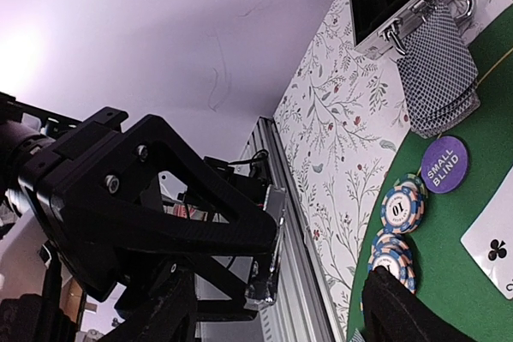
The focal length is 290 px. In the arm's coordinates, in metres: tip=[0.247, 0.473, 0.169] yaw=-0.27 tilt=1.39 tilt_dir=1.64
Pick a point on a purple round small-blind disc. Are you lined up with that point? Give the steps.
Purple round small-blind disc: pixel (444, 166)
Spot straight below the gripper: (481, 281)
Error right in the picture: about 0.004 m
Error up in the picture: about 0.094 m
Picture right, in the arm's axes = (cos(yaw), sin(yaw)) = (cos(-0.27), sin(-0.27)) = (0.964, -0.267)
Picture up, in the arm's axes = (-sin(yaw), cos(yaw)) = (0.267, 0.964)
Move = error right * picture right + error up * picture up = 0.004 * (0.964, -0.267) + 0.094 * (0.267, 0.964) = (0.029, 0.090) m
New position = tip + move = (0.247, 0.473) + (0.029, 0.090) = (0.276, 0.563) m
Length of the move = sqrt(0.029^2 + 0.090^2) = 0.095 m
Lined up (within 0.02 m)? 0.095 >= 0.02, so no
